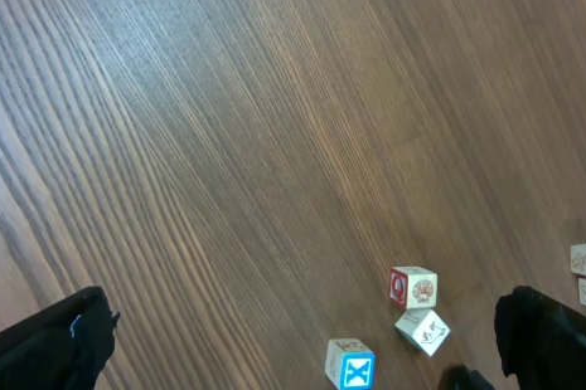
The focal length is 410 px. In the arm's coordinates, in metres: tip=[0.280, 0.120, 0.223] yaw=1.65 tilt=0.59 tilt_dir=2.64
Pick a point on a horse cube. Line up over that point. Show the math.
Horse cube: pixel (420, 325)
Going straight down, the gripper lands at: (203, 213)
Error right in the image ≈ 0.181 m
Error up in the image ≈ -0.100 m
Image right, in the arm's axes = (cos(yaw), sin(yaw)) = (cos(1.65), sin(1.65)) = (-0.079, 0.997)
Image up, in the arm's axes = (-sin(yaw), cos(yaw)) = (-0.997, -0.079)
Move = error right × image right + error up × image up = 0.181 × (-0.079, 0.997) + (-0.100) × (-0.997, -0.079) = (0.085, 0.188) m
Target = tip + move = (0.280, 0.120) + (0.085, 0.188) = (0.365, 0.308) m
Length of the move = √(0.085² + 0.188²) = 0.206 m
Lined up before the move (within 0.02 m)? 0.206 ≥ 0.02, so no
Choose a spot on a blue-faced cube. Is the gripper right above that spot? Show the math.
Blue-faced cube: pixel (350, 362)
Going straight down, the gripper lands at: (203, 213)
Error right in the image ≈ 0.114 m
Error up in the image ≈ -0.121 m
Image right, in the arm's axes = (cos(yaw), sin(yaw)) = (cos(1.65), sin(1.65)) = (-0.079, 0.997)
Image up, in the arm's axes = (-sin(yaw), cos(yaw)) = (-0.997, -0.079)
Move = error right × image right + error up × image up = 0.114 × (-0.079, 0.997) + (-0.121) × (-0.997, -0.079) = (0.112, 0.123) m
Target = tip + move = (0.280, 0.120) + (0.112, 0.123) = (0.392, 0.243) m
Length of the move = √(0.112² + 0.123²) = 0.166 m
Lined up (within 0.02 m)? 0.166 ≥ 0.02, so no
